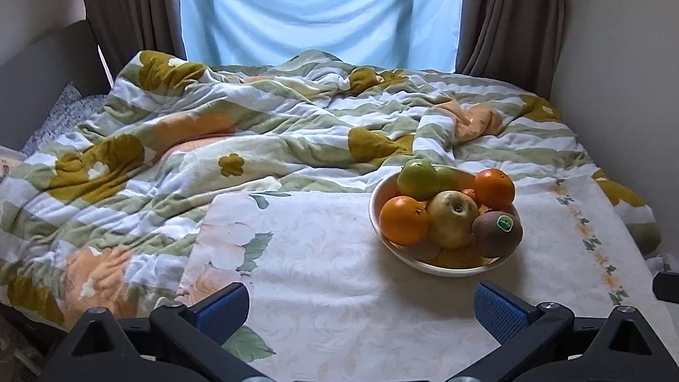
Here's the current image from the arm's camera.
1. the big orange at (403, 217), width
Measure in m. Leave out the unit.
0.05
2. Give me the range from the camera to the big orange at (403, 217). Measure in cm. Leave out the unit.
37
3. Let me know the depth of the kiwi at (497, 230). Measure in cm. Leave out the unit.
36
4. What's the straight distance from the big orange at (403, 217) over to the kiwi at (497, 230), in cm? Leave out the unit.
10
